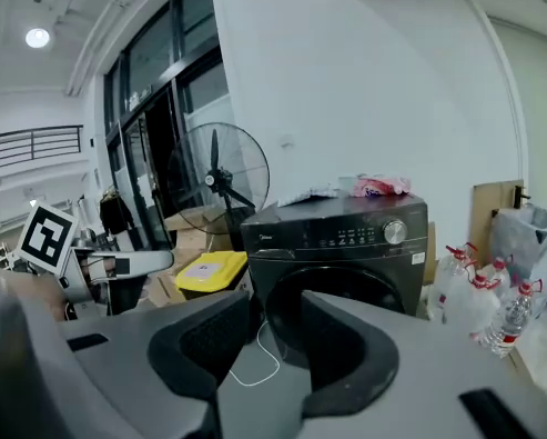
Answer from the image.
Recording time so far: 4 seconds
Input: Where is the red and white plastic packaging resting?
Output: It is resting on top of the washing machine.
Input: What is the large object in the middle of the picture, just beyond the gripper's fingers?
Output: It is a black front-loading washing machine.
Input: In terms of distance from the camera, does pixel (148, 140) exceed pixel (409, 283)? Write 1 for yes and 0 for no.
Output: 1
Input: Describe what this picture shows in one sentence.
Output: A wrist or gripper camera with two dark fingers looks out at a black front-loading washing machine in a white-walled room, with a large fan, boxes and bottles around it.
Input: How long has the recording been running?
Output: It has been running for 4 seconds.
